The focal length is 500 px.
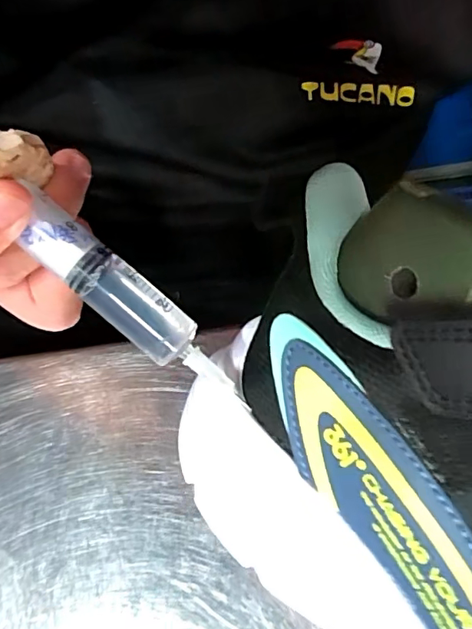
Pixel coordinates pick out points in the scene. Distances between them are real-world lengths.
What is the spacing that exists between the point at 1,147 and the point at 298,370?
96 mm

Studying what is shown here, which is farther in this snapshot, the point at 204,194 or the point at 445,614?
the point at 204,194

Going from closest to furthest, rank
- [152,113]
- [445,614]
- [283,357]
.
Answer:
1. [445,614]
2. [283,357]
3. [152,113]

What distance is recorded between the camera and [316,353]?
0.135 meters

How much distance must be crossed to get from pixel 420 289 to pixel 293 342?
0.037 m

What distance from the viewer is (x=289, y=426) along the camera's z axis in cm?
13.9

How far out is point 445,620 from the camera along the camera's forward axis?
0.114 m

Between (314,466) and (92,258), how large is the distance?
0.273 feet

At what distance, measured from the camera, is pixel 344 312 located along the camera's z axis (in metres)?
0.134

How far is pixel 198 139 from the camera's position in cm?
25.4

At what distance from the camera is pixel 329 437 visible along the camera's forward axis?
0.428ft

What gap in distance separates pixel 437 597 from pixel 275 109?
8.60 inches

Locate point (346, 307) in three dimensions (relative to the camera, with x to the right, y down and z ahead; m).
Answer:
(0.029, -0.003, 0.135)

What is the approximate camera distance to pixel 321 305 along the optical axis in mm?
138

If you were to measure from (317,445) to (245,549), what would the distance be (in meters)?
0.043

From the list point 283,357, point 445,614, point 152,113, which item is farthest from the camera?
point 152,113

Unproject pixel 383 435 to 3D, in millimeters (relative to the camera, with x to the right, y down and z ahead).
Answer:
(35, 28, 123)

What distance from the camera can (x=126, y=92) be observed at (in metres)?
0.250

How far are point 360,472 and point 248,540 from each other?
0.148 ft

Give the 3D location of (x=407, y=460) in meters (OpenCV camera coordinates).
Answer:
(0.040, 0.033, 0.120)

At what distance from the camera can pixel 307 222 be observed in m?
0.142

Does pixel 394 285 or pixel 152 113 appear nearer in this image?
pixel 394 285

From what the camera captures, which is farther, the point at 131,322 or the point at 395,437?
the point at 131,322
